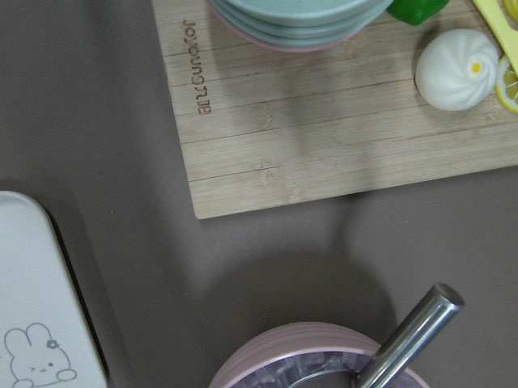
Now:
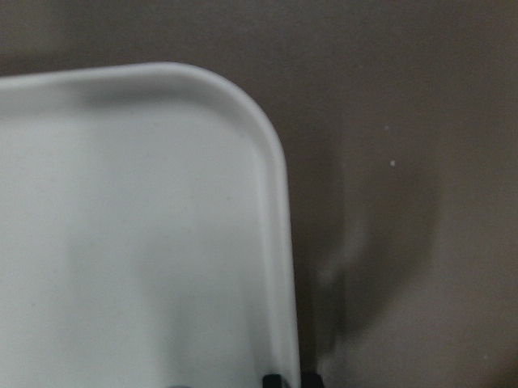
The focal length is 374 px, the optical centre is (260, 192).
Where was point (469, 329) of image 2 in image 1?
[169, 279]
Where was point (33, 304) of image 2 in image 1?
out of view
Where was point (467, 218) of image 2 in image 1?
[149, 229]
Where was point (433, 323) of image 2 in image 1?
[152, 278]
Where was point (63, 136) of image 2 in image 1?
out of view
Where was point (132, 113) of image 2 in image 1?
[5, 206]
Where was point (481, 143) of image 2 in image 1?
[144, 199]
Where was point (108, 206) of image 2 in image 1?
[1, 243]
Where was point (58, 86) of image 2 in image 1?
out of view
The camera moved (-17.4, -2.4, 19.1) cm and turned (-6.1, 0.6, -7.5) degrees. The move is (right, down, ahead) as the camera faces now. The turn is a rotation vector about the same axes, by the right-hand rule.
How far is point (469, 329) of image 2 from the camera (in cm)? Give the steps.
Same point in image 1: (169, 279)
Lens distortion: small
With the camera's turn undone = (169, 279) rotated by (6.1, -0.6, 7.5) degrees = (159, 226)
Shift in x = 159 - 469 = -310 px
Pixels from centre = 159 - 260 = -101 px
Depth = (focal length * move right - pixels from centre * move ahead) / shift = (374 * (-17.4) - (-101) * 19.1) / (-310) = (-6507.6 - (-1929.1)) / (-310) = -4578.5 / (-310) = 14.8 cm
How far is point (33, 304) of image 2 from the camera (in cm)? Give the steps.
Same point in image 1: out of view, so can't triangulate
Depth by eye: about 13.5 cm
